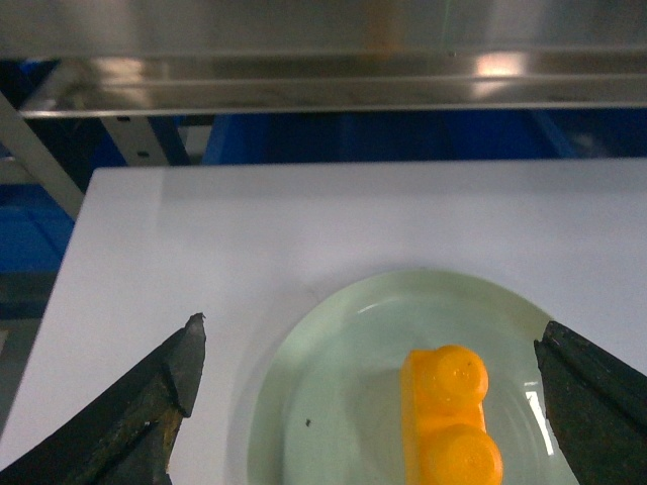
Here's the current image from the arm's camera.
**Question:** By how much should the gripper move forward to bring its tips level with the yellow block at (450, 450)?
**Answer:** approximately 2.1cm

**Question:** How far laterally do the gripper fingers have to travel to be aligned with the yellow block at (450, 450)?
**Answer:** right: 3.6cm

**Question:** what move, relative to the hand itself, reaches the green plate at (327, 413)
**Answer:** left: 1.2cm, down: 11.0cm, forward: 6.4cm

